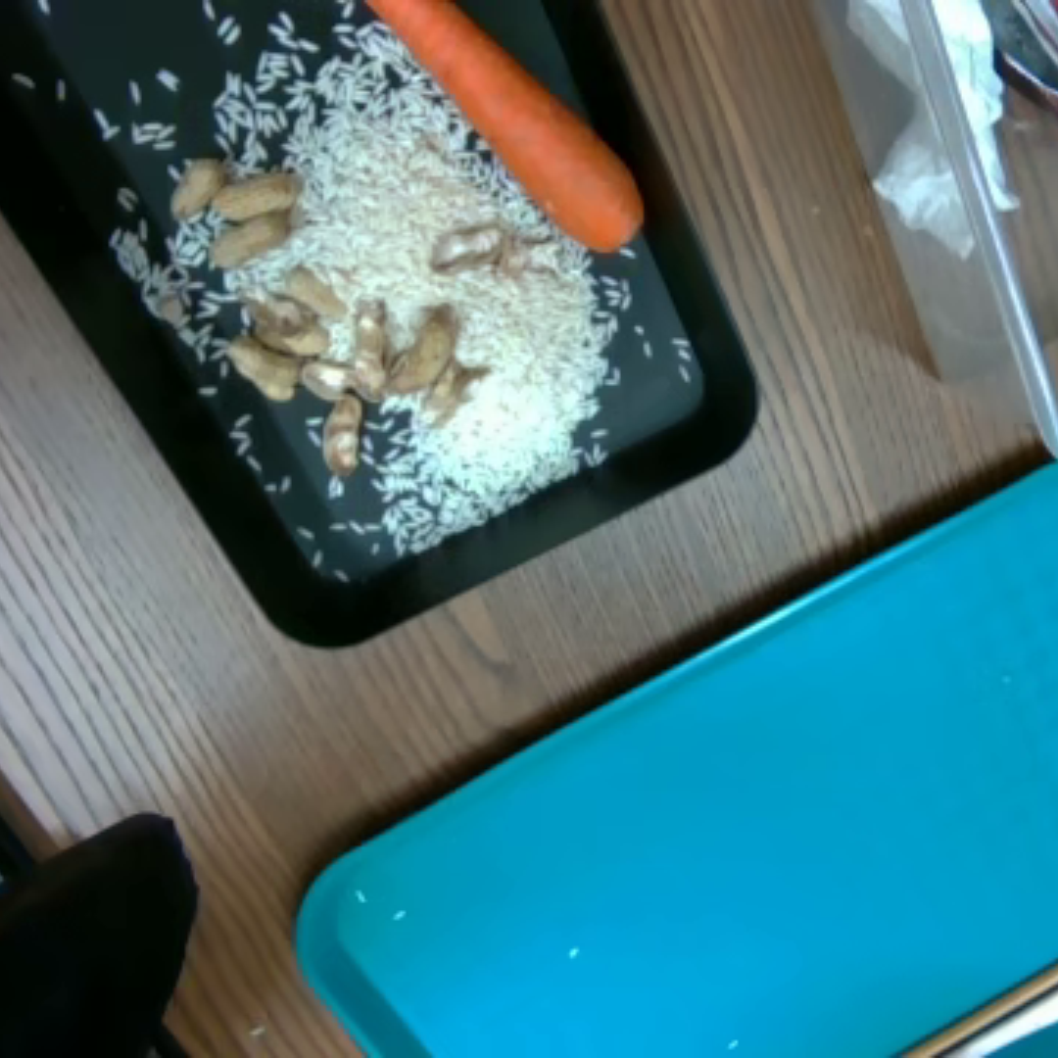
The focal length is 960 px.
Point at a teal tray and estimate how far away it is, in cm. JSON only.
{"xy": [771, 868], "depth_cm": 43.2}
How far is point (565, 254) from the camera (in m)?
0.336
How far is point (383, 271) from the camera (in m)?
0.326
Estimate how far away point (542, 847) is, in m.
0.408
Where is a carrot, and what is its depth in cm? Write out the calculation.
Position in the image: (562, 163)
Endpoints: (484, 137), (538, 83)
Apparent span = √((538 − 484)² + (137 − 83)²) = 76 px
Physical span ≈ 2.4 cm
Depth = focal length × physical span ÷ apparent span = 960 × 2.4 ÷ 76 = 30.3 cm
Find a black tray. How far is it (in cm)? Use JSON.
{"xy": [339, 589], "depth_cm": 36.0}
